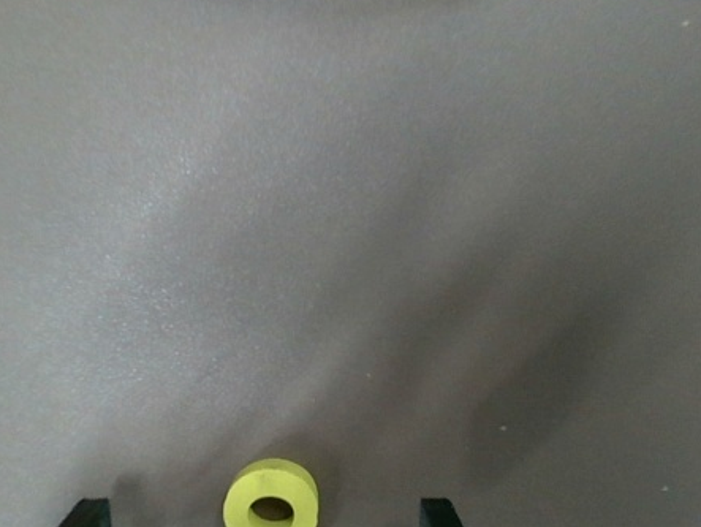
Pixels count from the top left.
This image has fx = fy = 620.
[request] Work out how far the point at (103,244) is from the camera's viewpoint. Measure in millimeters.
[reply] Roughly 158 mm
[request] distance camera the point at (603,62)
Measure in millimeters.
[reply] Roughly 167 mm
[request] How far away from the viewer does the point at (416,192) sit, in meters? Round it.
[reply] Roughly 0.16 m
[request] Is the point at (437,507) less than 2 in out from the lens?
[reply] No
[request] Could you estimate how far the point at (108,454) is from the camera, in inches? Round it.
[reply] Roughly 6 in
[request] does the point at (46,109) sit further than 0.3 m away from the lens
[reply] No
